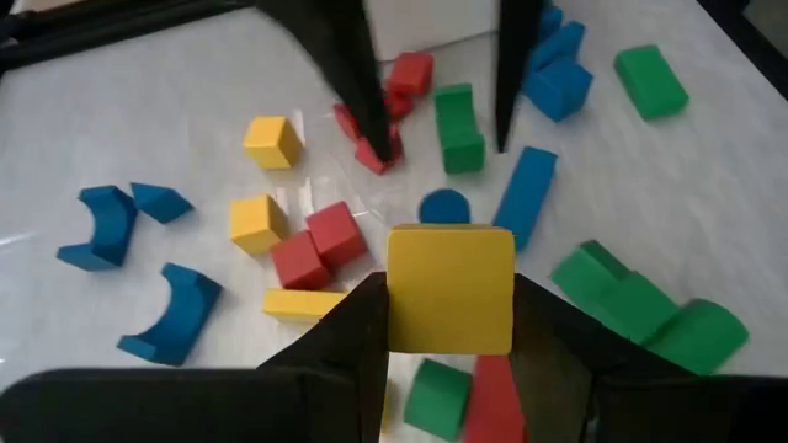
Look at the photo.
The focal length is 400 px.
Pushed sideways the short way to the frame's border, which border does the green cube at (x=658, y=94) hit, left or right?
right
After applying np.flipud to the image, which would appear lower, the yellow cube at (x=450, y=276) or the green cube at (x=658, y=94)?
the green cube
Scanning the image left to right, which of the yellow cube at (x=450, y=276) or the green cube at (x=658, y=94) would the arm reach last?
the green cube
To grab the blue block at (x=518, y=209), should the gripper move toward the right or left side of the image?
right
